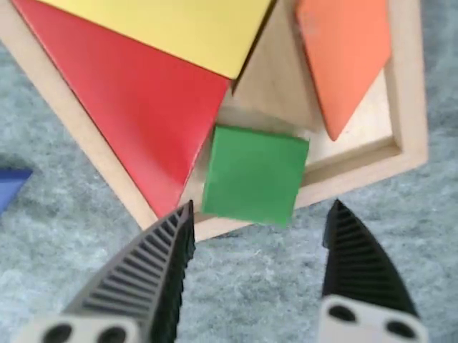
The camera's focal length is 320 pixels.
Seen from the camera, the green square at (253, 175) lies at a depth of 0.118 m.
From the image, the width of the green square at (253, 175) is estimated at 0.034 m.
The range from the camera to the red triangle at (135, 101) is 0.108 m.
